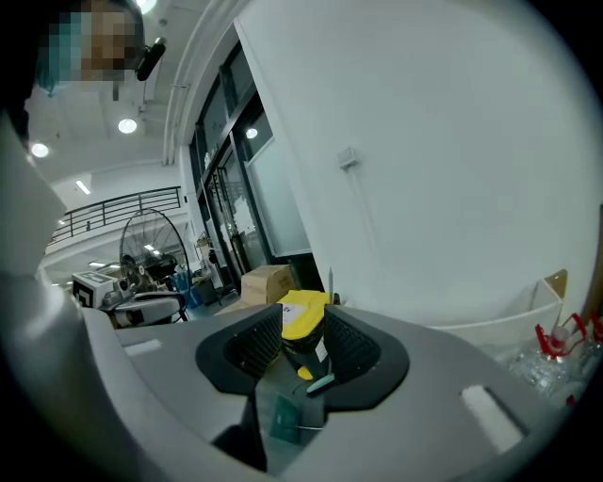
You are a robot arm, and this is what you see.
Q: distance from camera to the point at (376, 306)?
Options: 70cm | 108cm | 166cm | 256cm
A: 70cm
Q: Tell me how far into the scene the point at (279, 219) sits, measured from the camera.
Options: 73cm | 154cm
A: 154cm
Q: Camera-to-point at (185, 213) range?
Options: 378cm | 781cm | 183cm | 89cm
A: 378cm
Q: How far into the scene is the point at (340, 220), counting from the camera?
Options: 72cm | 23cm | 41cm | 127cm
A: 72cm
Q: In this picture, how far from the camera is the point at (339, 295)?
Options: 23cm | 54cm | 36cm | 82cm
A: 82cm
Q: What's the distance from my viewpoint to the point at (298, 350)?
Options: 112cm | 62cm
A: 62cm
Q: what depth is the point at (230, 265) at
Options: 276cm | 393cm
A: 276cm
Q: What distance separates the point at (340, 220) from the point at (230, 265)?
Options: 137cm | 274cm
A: 274cm
